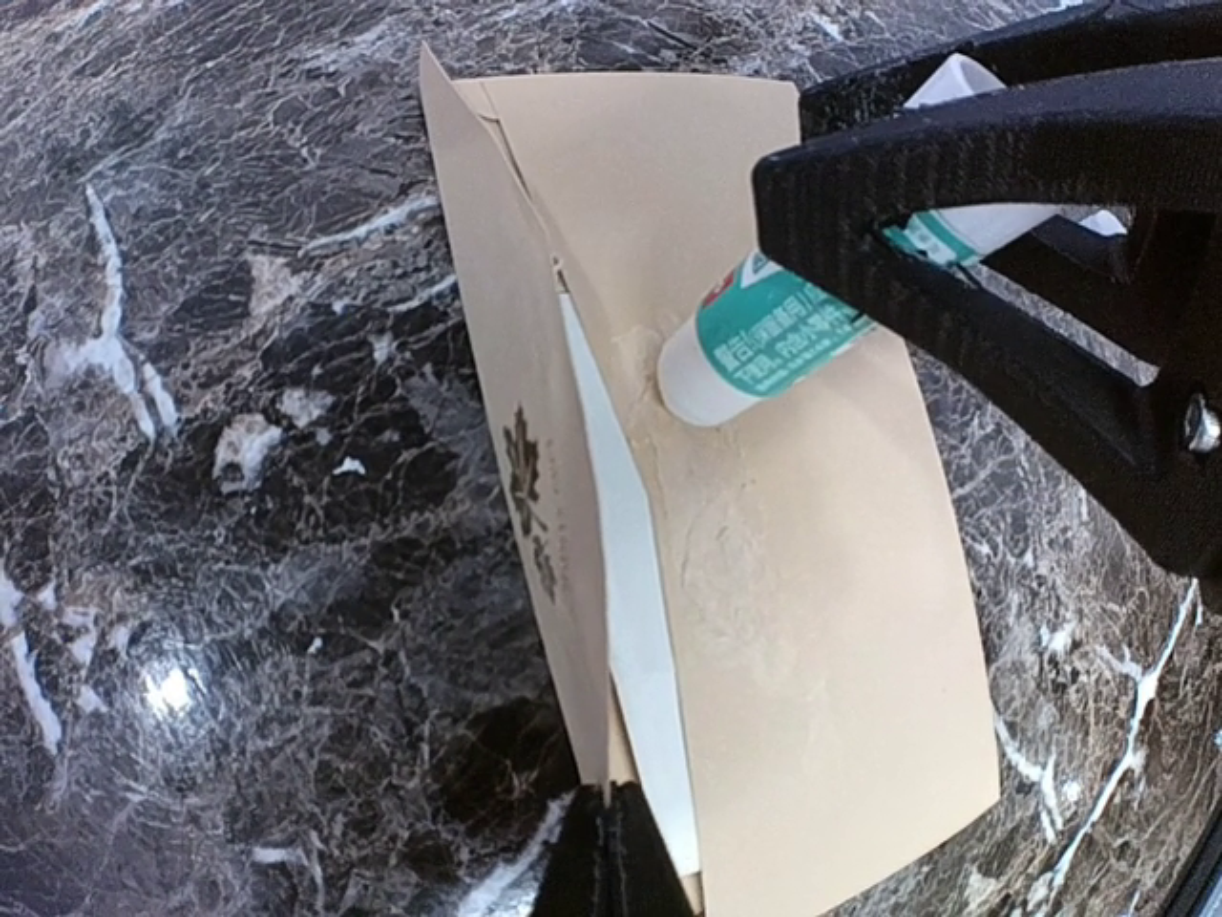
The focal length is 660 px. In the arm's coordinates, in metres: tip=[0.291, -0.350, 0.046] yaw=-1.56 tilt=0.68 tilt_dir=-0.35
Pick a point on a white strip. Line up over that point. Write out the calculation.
White strip: at (638, 629)
Where the gripper would land: (566, 764)
Offset right in the picture ≈ 0.014 m
Offset up in the picture ≈ 0.027 m
Picture right, in the arm's axes = (cos(yaw), sin(yaw)) = (cos(-1.56), sin(-1.56)) = (0.011, -1.000)
Picture up, in the arm's axes = (-sin(yaw), cos(yaw)) = (1.000, 0.011)
Move = offset right * picture right + offset up * picture up = 0.014 * (0.011, -1.000) + 0.027 * (1.000, 0.011) = (0.027, -0.014) m
Goal = tip + move = (0.291, -0.350) + (0.027, -0.014) = (0.318, -0.364) m
Distance to move = sqrt(0.027^2 + (-0.014)^2) = 0.030 m
Already lined up (within 0.02 m)? 0.030 >= 0.02, so no
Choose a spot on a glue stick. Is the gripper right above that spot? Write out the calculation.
Glue stick: at (766, 329)
Where the gripper would land: (566, 764)
Offset right in the picture ≈ 0.023 m
Offset up in the picture ≈ 0.075 m
Picture right, in the arm's axes = (cos(yaw), sin(yaw)) = (cos(-1.56), sin(-1.56)) = (0.011, -1.000)
Picture up, in the arm's axes = (-sin(yaw), cos(yaw)) = (1.000, 0.011)
Move = offset right * picture right + offset up * picture up = 0.023 * (0.011, -1.000) + 0.075 * (1.000, 0.011) = (0.075, -0.022) m
Goal = tip + move = (0.291, -0.350) + (0.075, -0.022) = (0.366, -0.372) m
Distance to move = sqrt(0.075^2 + (-0.022)^2) = 0.078 m
Lined up (within 0.02 m)? 0.078 >= 0.02, so no
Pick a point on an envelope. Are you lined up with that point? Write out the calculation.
Envelope: at (757, 574)
Where the gripper would land: (566, 764)
Offset right in the picture ≈ 0.041 m
Offset up in the picture ≈ 0.038 m
Picture right, in the arm's axes = (cos(yaw), sin(yaw)) = (cos(-1.56), sin(-1.56)) = (0.011, -1.000)
Picture up, in the arm's axes = (-sin(yaw), cos(yaw)) = (1.000, 0.011)
Move = offset right * picture right + offset up * picture up = 0.041 * (0.011, -1.000) + 0.038 * (1.000, 0.011) = (0.038, -0.041) m
Goal = tip + move = (0.291, -0.350) + (0.038, -0.041) = (0.329, -0.391) m
Distance to move = sqrt(0.038^2 + (-0.041)^2) = 0.056 m
Lined up (within 0.02 m)? 0.056 >= 0.02, so no
